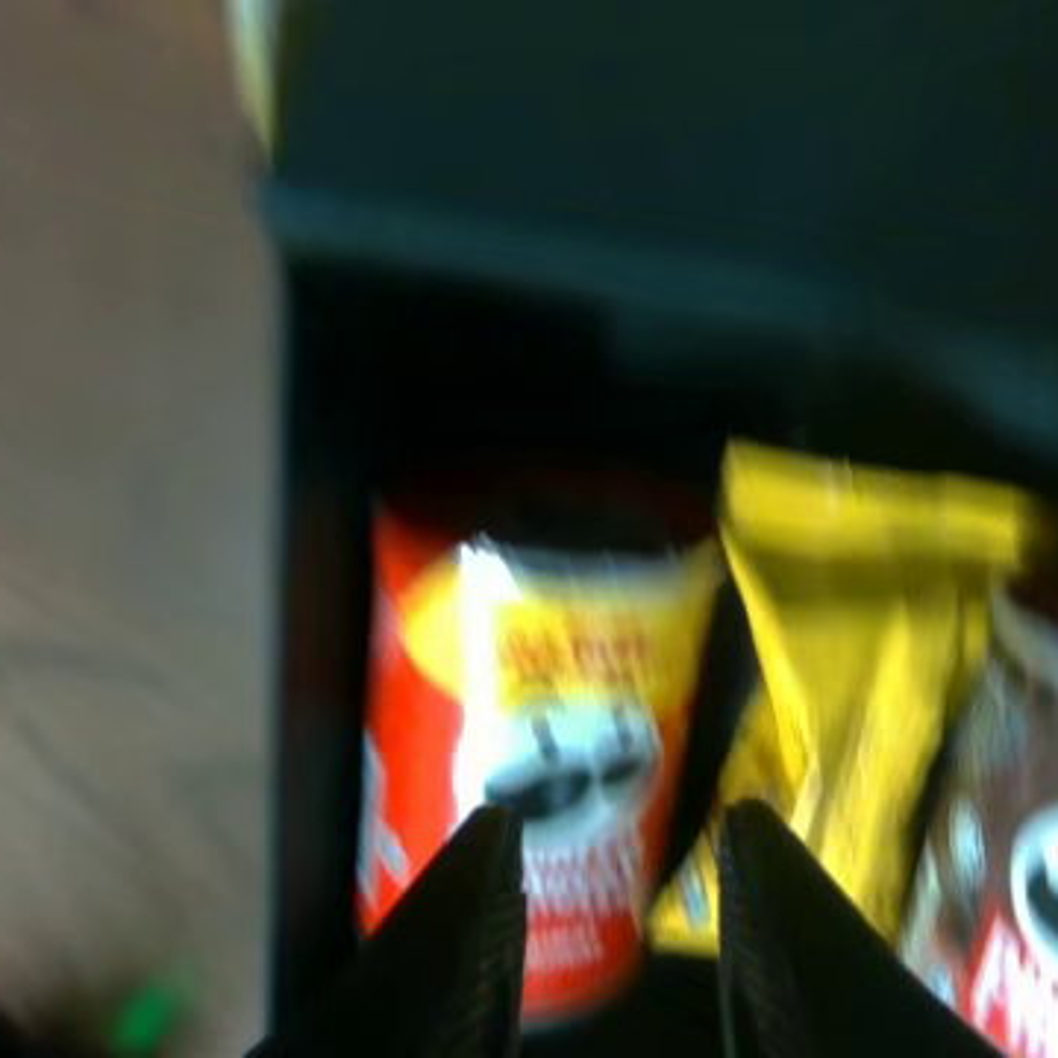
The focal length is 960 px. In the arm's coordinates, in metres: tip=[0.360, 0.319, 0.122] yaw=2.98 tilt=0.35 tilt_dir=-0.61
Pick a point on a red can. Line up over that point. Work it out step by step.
Red can: at (548, 574)
Where the gripper would land: (765, 585)
Offset right in the picture ~ -0.034 m
Offset up in the picture ~ 0.007 m
Picture right, in the arm's axes = (cos(yaw), sin(yaw)) = (cos(2.98), sin(2.98)) = (-0.987, 0.161)
Picture up, in the arm's axes = (-sin(yaw), cos(yaw)) = (-0.161, -0.987)
Move = offset right * picture right + offset up * picture up = -0.034 * (-0.987, 0.161) + 0.007 * (-0.161, -0.987) = (0.032, -0.012) m
Target = tip + move = (0.360, 0.319) + (0.032, -0.012) = (0.392, 0.307) m
Distance to move = sqrt(0.032**2 + (-0.012)**2) = 0.034 m
Lined up already (within 0.02 m)? 0.034 >= 0.02, so no
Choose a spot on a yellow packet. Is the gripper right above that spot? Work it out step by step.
Yellow packet: at (874, 553)
Where the gripper would land: (765, 585)
Offset right in the picture ~ 0.018 m
Offset up in the picture ~ 0.005 m
Picture right, in the arm's axes = (cos(yaw), sin(yaw)) = (cos(2.98), sin(2.98)) = (-0.987, 0.161)
Picture up, in the arm's axes = (-sin(yaw), cos(yaw)) = (-0.161, -0.987)
Move = offset right * picture right + offset up * picture up = 0.018 * (-0.987, 0.161) + 0.005 * (-0.161, -0.987) = (-0.019, -0.002) m
Target = tip + move = (0.360, 0.319) + (-0.019, -0.002) = (0.341, 0.317) m
Distance to move = sqrt((-0.019)**2 + (-0.002)**2) = 0.019 m
Lined up (within 0.02 m)? 0.019 < 0.02, so yes
